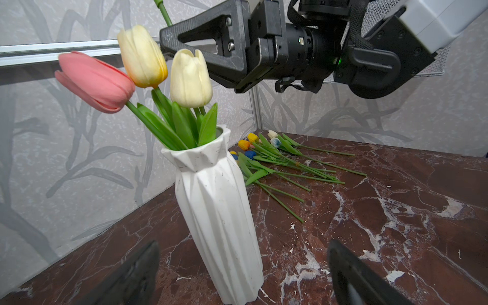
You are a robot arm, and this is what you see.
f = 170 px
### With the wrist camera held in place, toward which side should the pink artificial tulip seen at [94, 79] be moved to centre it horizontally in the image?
Right.

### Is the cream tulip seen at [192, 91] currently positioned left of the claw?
Yes.

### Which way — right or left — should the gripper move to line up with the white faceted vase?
Left.

